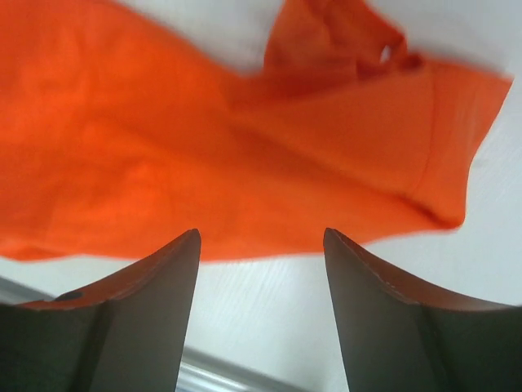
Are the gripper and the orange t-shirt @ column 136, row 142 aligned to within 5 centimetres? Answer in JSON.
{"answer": false}
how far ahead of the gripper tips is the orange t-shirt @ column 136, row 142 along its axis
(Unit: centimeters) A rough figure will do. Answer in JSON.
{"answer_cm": 12}
